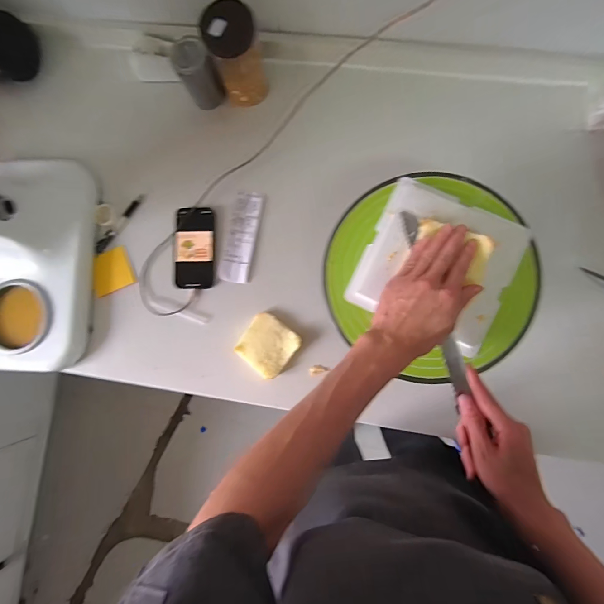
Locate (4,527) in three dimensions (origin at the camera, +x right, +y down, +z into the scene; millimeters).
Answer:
(-1060, 803, 1285)

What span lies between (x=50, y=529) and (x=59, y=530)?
4.4cm

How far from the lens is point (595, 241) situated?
27.84 inches

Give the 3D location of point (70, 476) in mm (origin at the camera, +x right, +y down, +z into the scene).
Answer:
(-1069, 808, 1667)

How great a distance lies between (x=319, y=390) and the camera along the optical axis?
14.11 inches

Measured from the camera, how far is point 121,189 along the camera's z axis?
67.1 centimetres

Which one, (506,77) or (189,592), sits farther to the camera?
(506,77)

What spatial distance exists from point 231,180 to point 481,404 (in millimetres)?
554

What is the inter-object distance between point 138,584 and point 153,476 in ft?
4.536

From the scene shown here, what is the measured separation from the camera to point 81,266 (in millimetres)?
654

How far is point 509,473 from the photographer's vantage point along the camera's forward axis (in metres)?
0.390

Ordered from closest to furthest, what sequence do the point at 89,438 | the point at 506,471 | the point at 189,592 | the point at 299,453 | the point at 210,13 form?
1. the point at 189,592
2. the point at 299,453
3. the point at 506,471
4. the point at 210,13
5. the point at 89,438

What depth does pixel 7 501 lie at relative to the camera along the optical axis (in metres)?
1.287

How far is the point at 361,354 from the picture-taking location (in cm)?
38.5

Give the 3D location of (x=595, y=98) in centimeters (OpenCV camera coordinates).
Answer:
(49.1, -34.0, 60.3)

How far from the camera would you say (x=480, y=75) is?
0.618 meters

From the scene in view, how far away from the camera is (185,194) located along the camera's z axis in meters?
0.691

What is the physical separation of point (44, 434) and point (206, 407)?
0.636 metres

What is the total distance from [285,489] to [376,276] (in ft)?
0.956

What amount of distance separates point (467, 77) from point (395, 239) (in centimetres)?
37.2

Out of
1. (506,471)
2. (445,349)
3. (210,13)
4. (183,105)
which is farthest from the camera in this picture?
(183,105)

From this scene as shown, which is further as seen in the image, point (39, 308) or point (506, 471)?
point (39, 308)

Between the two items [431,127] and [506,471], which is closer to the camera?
[506,471]
